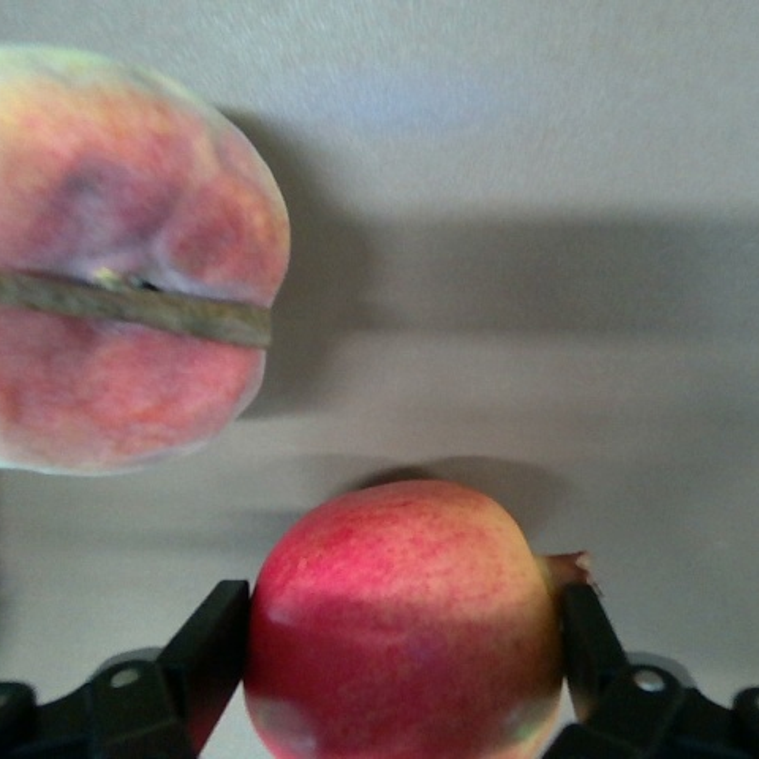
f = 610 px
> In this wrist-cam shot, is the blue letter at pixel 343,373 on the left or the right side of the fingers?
No blue letter in this image.
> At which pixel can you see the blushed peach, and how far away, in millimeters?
94,299, 97 mm
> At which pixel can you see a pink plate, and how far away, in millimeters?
Not in this picture.
